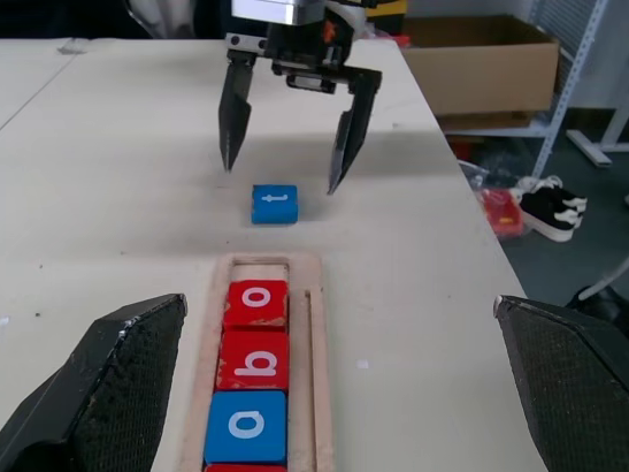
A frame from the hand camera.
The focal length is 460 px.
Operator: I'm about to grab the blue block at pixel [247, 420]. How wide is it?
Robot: Somewhere near 3.0 centimeters.
